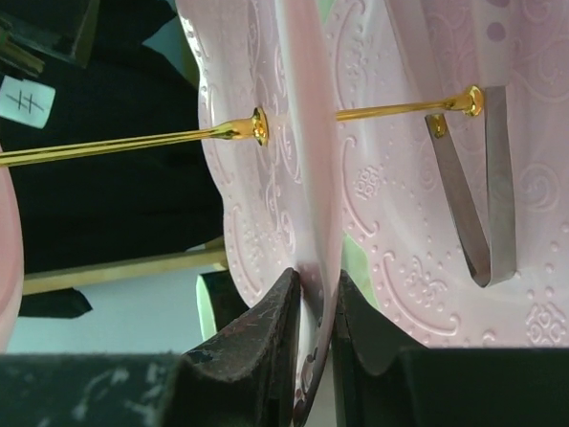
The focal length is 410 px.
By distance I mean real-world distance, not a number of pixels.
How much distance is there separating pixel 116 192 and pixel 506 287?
525 mm

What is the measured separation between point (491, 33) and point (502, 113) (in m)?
0.035

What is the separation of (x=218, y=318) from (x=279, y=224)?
0.177m

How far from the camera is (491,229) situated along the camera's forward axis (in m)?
0.178

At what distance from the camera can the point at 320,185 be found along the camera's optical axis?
11.8cm

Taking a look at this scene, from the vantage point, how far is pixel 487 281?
18.5cm

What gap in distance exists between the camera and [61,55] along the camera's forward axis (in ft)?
0.827

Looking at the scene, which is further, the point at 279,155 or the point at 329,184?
the point at 279,155

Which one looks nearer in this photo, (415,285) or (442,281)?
(442,281)

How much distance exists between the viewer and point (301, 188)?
0.124 metres

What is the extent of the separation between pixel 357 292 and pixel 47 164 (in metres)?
0.537

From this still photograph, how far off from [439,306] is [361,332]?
16.7 cm

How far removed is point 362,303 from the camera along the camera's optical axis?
10.5cm

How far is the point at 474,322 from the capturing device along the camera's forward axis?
20.5 cm

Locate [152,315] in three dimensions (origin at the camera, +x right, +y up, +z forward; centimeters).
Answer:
(-22.3, -17.5, 73.1)

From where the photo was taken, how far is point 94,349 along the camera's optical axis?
0.702 metres

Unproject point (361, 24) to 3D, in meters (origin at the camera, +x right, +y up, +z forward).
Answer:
(0.047, 0.115, 0.248)

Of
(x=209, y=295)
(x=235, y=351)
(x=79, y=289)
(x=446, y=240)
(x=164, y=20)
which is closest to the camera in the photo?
(x=235, y=351)

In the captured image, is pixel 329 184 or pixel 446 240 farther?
pixel 446 240

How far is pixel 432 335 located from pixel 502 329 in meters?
0.057

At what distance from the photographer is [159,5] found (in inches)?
20.55

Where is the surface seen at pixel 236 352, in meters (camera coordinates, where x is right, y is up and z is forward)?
(-0.008, -0.025, 0.076)

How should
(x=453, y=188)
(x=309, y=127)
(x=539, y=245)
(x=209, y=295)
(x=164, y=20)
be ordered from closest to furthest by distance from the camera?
1. (x=309, y=127)
2. (x=539, y=245)
3. (x=453, y=188)
4. (x=209, y=295)
5. (x=164, y=20)
